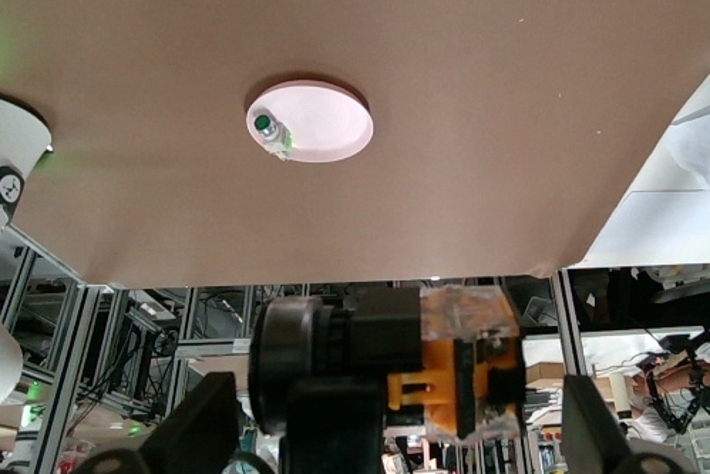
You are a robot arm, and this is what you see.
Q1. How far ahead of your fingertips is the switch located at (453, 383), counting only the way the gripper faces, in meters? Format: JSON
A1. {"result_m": 0.035}

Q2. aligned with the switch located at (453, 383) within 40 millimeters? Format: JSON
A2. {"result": true}

